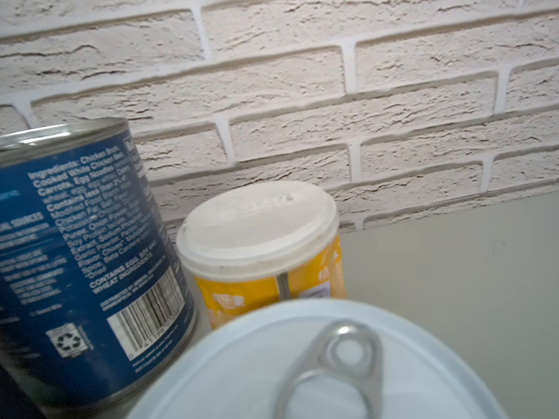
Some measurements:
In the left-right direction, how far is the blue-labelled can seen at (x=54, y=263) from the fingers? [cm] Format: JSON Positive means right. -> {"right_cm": -9.6}
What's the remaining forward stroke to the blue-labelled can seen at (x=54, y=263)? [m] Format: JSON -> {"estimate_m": 0.030}
